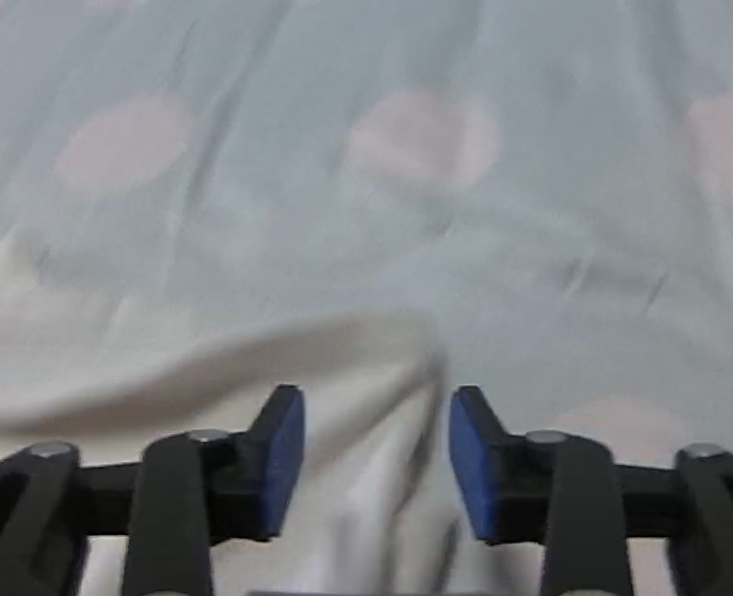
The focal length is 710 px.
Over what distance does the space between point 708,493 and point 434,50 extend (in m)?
0.299

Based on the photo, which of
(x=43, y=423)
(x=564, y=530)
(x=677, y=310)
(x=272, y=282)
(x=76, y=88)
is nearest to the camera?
(x=564, y=530)

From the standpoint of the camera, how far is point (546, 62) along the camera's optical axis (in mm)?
323

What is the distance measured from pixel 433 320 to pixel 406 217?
50 mm

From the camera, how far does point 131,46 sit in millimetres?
383

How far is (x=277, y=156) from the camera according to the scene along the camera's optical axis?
0.305 meters

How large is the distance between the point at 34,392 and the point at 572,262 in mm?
188

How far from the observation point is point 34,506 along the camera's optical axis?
0.076 meters

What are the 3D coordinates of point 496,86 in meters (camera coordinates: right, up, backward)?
(0.060, 0.096, -0.316)

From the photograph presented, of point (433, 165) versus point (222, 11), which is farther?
point (222, 11)

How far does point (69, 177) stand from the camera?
0.316 meters

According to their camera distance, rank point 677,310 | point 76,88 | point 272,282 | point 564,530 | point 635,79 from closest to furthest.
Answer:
point 564,530 → point 677,310 → point 272,282 → point 635,79 → point 76,88

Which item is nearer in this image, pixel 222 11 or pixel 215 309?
pixel 215 309

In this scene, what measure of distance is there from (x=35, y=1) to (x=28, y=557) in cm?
49.2

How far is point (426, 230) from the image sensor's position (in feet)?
0.882

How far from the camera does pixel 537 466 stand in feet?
0.319

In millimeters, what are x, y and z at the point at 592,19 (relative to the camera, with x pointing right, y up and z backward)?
(118, 142, -340)

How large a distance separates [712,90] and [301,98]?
0.638 feet

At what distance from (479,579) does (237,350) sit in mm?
93

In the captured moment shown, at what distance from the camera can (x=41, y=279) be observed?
10.93 inches

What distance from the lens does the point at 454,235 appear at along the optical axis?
0.265 meters

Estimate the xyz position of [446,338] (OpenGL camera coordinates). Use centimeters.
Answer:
(2.6, -1.4, -23.9)

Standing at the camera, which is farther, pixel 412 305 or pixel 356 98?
pixel 356 98
